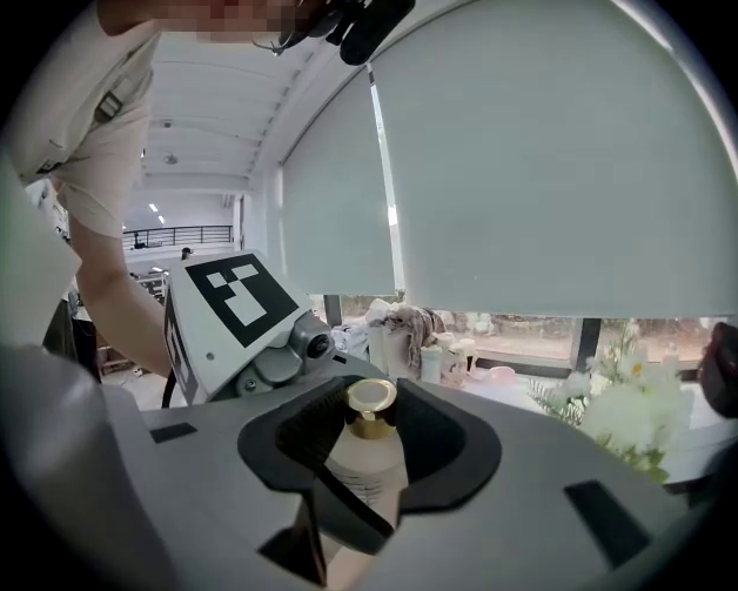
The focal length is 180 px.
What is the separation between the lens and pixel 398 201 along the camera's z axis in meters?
0.856

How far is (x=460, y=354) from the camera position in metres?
0.611

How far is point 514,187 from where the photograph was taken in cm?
48.1

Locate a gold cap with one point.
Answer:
[373, 404]

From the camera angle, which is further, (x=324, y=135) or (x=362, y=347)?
(x=324, y=135)

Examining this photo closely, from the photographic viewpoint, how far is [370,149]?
3.000 ft

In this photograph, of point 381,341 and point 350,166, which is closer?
point 381,341

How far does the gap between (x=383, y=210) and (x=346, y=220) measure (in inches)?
13.40

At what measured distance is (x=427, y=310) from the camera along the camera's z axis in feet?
2.694

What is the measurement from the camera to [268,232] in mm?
2028

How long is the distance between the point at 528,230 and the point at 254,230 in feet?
10.987

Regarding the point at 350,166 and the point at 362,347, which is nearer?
the point at 362,347

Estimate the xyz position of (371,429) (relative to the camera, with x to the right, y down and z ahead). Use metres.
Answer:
(0.002, 0.078, 0.090)

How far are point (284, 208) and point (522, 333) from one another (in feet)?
8.493

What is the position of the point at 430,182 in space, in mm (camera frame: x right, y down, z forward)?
(285, -522, 715)

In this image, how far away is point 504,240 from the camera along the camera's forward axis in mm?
551

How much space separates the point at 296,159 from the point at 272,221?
83.5 cm

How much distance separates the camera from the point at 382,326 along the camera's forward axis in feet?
2.611
